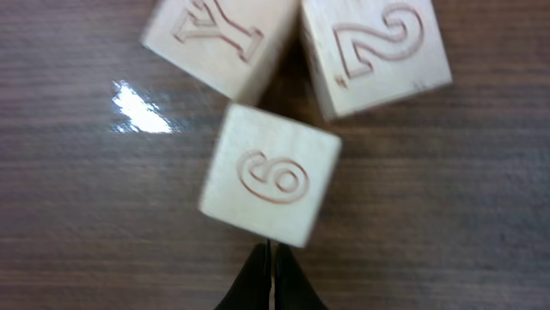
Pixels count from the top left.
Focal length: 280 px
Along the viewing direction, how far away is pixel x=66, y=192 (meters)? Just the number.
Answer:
0.108
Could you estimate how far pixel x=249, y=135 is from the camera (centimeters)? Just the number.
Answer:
7.1
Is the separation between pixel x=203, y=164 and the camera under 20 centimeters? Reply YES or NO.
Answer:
YES
